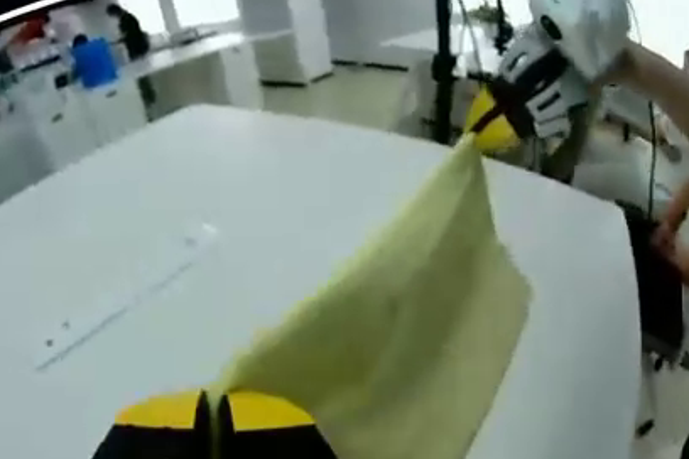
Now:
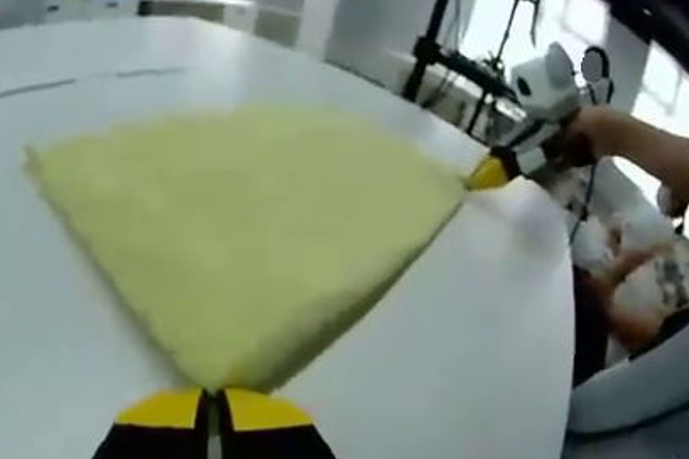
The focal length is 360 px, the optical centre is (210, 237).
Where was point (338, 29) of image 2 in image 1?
[332, 26]
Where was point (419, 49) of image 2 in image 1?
[439, 71]
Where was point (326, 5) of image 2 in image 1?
[312, 8]
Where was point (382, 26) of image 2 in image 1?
[371, 7]
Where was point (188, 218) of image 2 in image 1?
out of view
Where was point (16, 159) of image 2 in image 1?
out of view
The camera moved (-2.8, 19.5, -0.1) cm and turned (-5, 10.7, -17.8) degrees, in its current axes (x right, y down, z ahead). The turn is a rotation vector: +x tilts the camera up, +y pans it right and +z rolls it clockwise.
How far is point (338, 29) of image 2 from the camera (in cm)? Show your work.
In image 1: (332, 26)
Lens distortion: too large to triangulate
Depth by eye ≈ 420.4 cm
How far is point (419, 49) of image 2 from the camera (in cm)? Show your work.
In image 1: (439, 71)
Lens distortion: too large to triangulate
Depth by eye ≈ 69.4 cm
